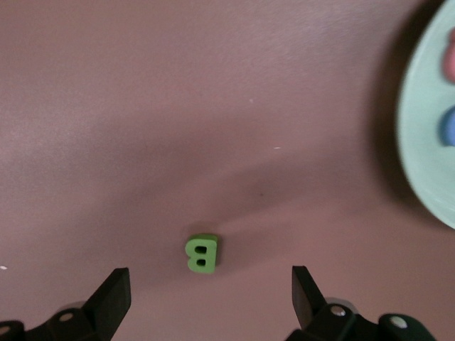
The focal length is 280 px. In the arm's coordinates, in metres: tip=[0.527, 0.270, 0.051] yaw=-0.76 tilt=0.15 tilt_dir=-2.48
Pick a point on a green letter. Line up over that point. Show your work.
Green letter: pixel (201, 245)
Where the gripper would land: (216, 227)
Gap right in the image ~ -0.012 m
Gap up in the image ~ -0.012 m
Image right, in the arm's axes = (cos(yaw), sin(yaw)) = (cos(-0.76), sin(-0.76)) = (0.725, -0.689)
Image up, in the arm's axes = (-sin(yaw), cos(yaw)) = (0.689, 0.725)
Move = gap right * image right + gap up * image up = -0.012 * (0.725, -0.689) + (-0.012) * (0.689, 0.725) = (-0.017, 0.000) m
Goal = tip + move = (0.527, 0.270) + (-0.017, 0.000) = (0.510, 0.270) m
Distance to move = sqrt((-0.017)**2 + 0.000**2) = 0.017 m
Lined up already (within 0.02 m)? 0.017 < 0.02, so yes
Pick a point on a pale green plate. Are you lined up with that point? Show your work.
Pale green plate: pixel (427, 94)
Where the gripper would land: (216, 227)
Gap right in the image ~ 0.148 m
Gap up in the image ~ 0.101 m
Image right, in the arm's axes = (cos(yaw), sin(yaw)) = (cos(-0.76), sin(-0.76)) = (0.725, -0.689)
Image up, in the arm's axes = (-sin(yaw), cos(yaw)) = (0.689, 0.725)
Move = gap right * image right + gap up * image up = 0.148 * (0.725, -0.689) + 0.101 * (0.689, 0.725) = (0.177, -0.029) m
Goal = tip + move = (0.527, 0.270) + (0.177, -0.029) = (0.704, 0.241) m
Distance to move = sqrt(0.177**2 + (-0.029)**2) = 0.179 m
Lined up (within 0.02 m)? 0.179 >= 0.02, so no
